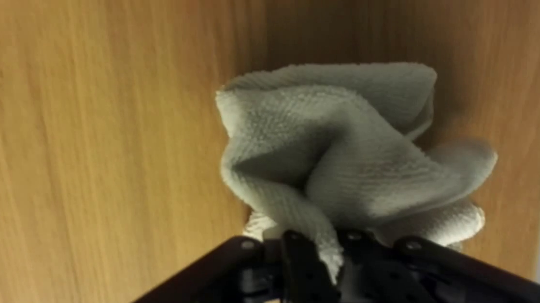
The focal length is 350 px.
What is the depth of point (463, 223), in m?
0.14
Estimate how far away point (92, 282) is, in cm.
19.3
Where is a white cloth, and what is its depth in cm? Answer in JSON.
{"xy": [362, 159], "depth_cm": 13.1}
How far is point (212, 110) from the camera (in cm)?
16.6
